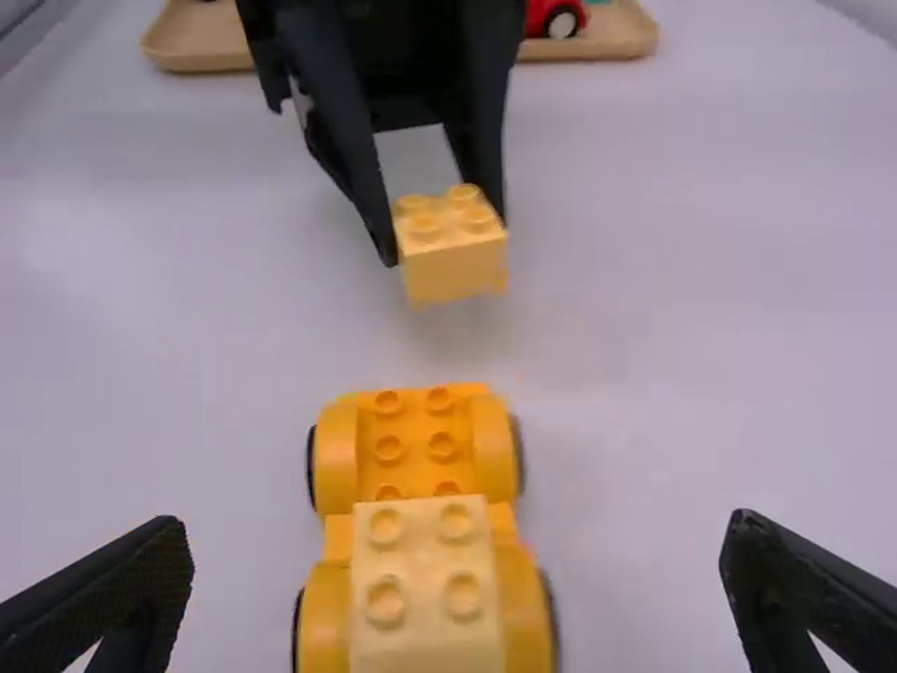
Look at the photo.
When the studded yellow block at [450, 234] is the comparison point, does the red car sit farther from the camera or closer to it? farther
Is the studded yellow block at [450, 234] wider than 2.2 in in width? Nope.
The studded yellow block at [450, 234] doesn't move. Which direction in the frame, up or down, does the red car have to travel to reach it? down
